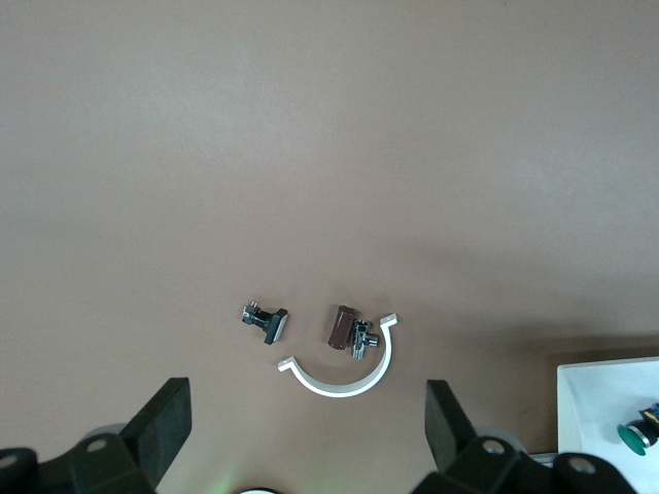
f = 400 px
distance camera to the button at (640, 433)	52.8 cm
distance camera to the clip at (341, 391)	62.9 cm
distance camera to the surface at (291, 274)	61.2 cm
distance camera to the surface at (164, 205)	59.9 cm
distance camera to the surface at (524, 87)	55.0 cm
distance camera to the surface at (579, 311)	60.7 cm
